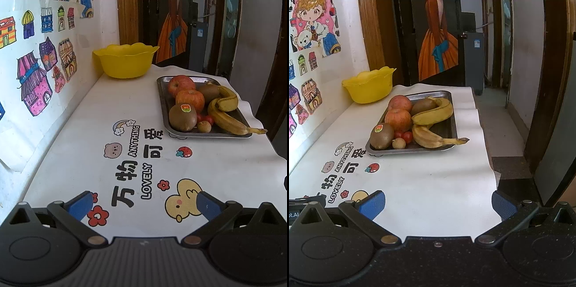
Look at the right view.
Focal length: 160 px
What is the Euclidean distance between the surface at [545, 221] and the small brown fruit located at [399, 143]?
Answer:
That's roughly 31.0 centimetres.
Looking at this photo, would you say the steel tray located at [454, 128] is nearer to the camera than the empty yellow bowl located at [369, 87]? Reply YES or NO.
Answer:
YES
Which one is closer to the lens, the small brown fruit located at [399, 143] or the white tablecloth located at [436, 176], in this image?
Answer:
The white tablecloth is in front.
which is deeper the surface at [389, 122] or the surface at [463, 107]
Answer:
the surface at [463, 107]
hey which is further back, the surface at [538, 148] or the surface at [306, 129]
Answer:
The surface at [538, 148] sits farther back.
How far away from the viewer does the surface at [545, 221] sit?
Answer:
It's roughly 5.8 centimetres from the lens.
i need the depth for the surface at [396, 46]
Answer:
Somewhere near 75.4 centimetres.
